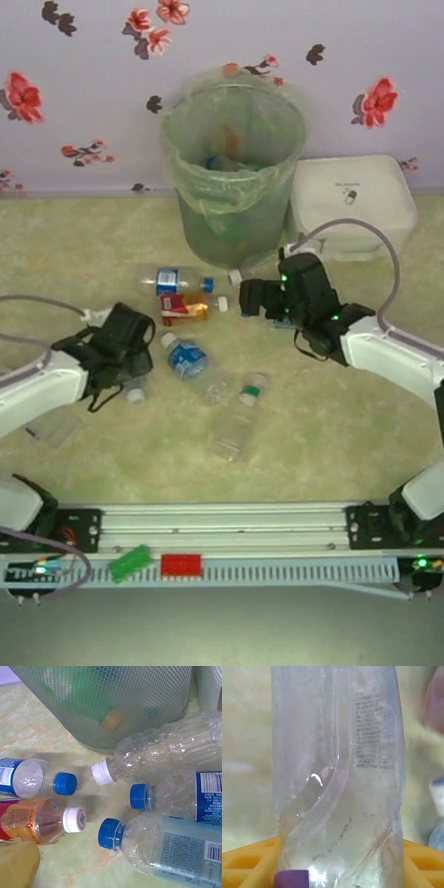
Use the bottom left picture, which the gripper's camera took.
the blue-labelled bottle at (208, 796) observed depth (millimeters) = 158
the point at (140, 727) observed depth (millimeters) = 225
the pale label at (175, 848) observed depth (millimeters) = 148
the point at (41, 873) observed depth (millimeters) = 235
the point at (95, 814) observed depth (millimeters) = 248
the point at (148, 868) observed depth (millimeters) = 153
